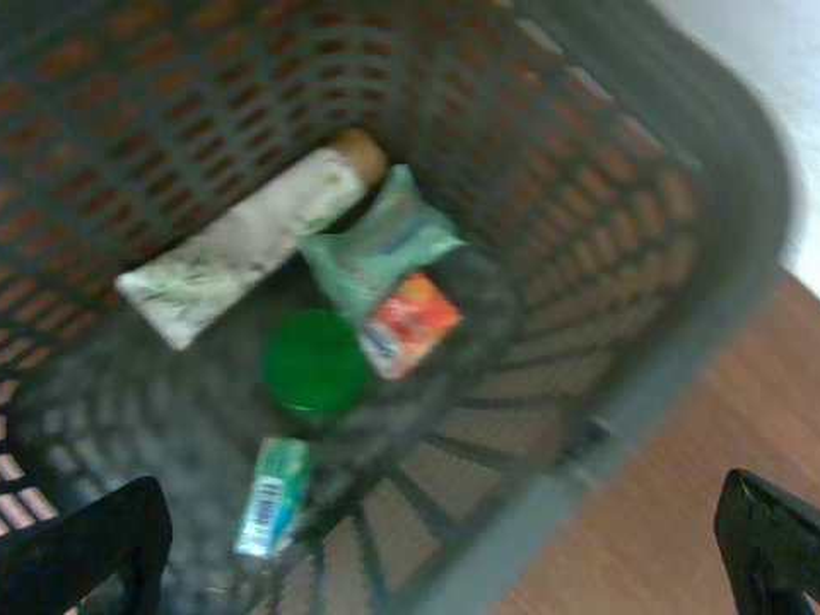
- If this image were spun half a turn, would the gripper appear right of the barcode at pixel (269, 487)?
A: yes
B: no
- B
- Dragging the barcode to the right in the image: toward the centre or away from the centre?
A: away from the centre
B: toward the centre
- B
